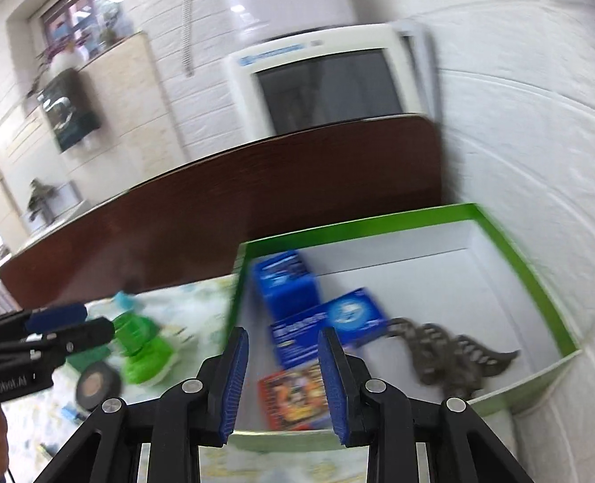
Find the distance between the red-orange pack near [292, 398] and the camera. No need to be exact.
about 19 centimetres

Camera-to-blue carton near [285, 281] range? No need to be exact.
about 25 centimetres

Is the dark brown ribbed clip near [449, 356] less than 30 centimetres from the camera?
yes

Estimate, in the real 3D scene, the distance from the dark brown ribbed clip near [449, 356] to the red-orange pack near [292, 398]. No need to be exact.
about 13 centimetres

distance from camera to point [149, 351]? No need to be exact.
about 23 centimetres

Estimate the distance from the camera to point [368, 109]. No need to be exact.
about 28 centimetres

